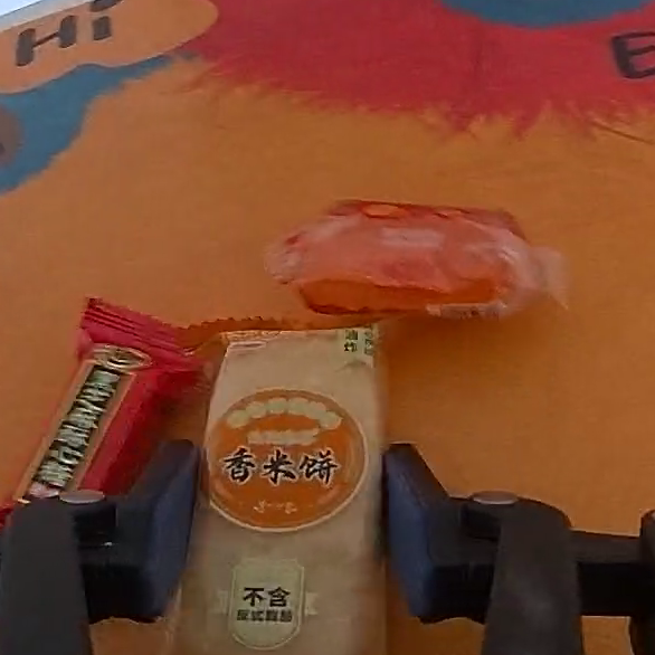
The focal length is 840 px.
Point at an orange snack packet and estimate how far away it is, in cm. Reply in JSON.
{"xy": [372, 258], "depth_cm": 18.0}
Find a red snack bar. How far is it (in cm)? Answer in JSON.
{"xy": [136, 364], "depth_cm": 18.5}
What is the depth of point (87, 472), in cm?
16.7
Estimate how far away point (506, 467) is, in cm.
16.5
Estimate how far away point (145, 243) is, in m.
0.245
